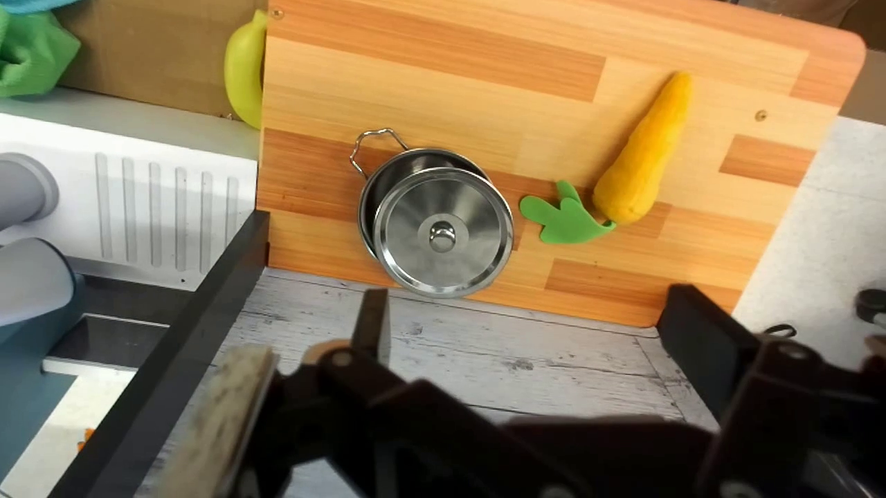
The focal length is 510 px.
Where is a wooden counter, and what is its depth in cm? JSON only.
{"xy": [450, 75], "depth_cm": 33.7}
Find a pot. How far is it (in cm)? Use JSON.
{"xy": [405, 169], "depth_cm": 33.8}
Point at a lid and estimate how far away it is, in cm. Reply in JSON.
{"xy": [443, 232], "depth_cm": 34.1}
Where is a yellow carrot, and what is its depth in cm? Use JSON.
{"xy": [644, 152], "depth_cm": 33.2}
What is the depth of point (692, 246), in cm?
39.6
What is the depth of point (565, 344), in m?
0.386
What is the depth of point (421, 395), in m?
0.093
